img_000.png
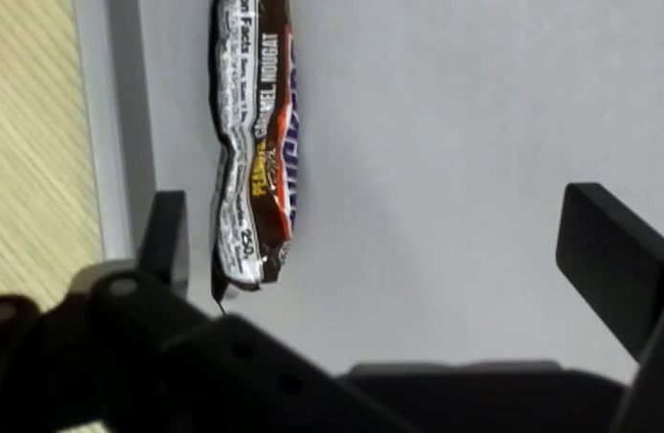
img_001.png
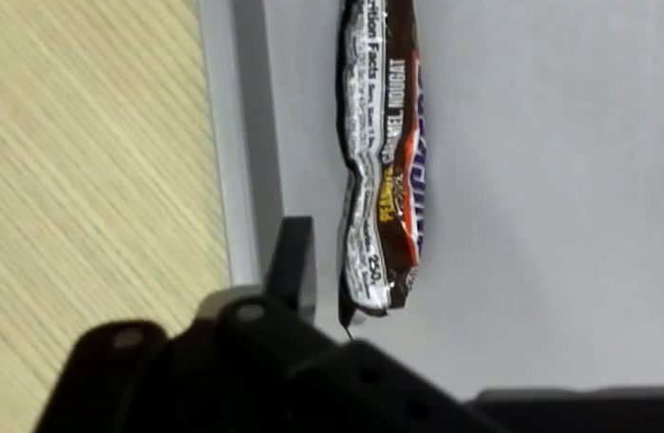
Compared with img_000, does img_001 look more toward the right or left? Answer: left
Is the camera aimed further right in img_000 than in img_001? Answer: yes
